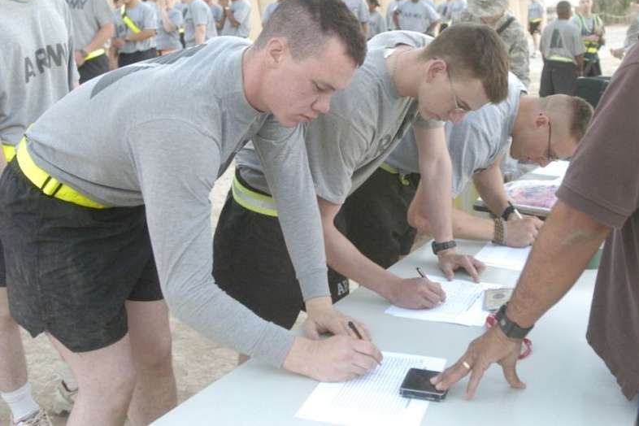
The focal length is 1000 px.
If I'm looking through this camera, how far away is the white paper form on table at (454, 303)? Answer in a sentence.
Seen from the camera, the white paper form on table at (454, 303) lies at a depth of 2.04 metres.
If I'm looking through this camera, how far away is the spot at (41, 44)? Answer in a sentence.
Seen from the camera, the spot at (41, 44) lies at a depth of 2.50 metres.
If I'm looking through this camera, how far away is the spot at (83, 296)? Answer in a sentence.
Seen from the camera, the spot at (83, 296) lies at a depth of 1.87 metres.
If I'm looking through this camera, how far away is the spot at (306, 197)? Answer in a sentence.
Seen from the camera, the spot at (306, 197) lies at a depth of 1.93 metres.
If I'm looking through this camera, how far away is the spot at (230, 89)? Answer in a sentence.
Seen from the camera, the spot at (230, 89) lies at a depth of 1.64 metres.
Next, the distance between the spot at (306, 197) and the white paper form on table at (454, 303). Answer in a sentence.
Between the spot at (306, 197) and the white paper form on table at (454, 303), the distance is 0.39 metres.
